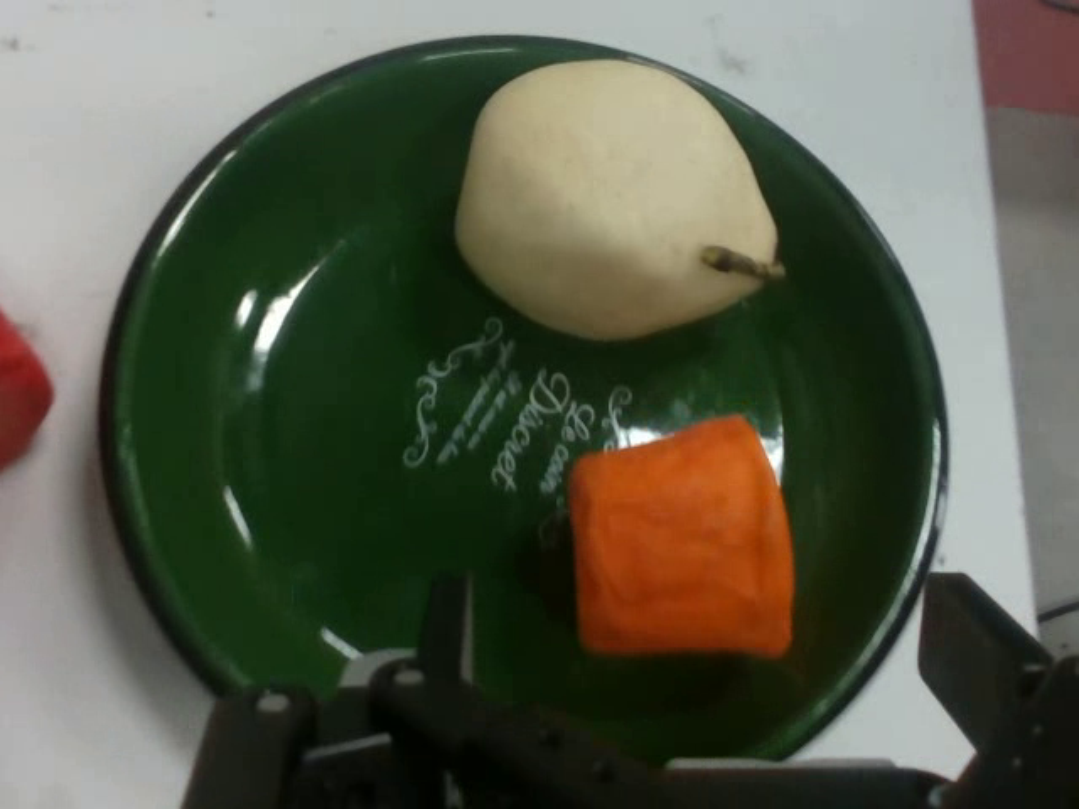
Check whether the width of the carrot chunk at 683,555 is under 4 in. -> Yep.
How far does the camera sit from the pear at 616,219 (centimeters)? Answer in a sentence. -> From the lens, the pear at 616,219 is about 25.8 cm away.
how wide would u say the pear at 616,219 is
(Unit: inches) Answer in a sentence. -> In reality, the pear at 616,219 is 3.2 in wide.
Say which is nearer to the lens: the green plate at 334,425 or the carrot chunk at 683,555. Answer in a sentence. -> Of the two, the green plate at 334,425 and the carrot chunk at 683,555, the one nearest the camera is the carrot chunk.
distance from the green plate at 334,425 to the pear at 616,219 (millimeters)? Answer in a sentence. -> A straight line from the green plate at 334,425 to the pear at 616,219 would be 98 mm long.
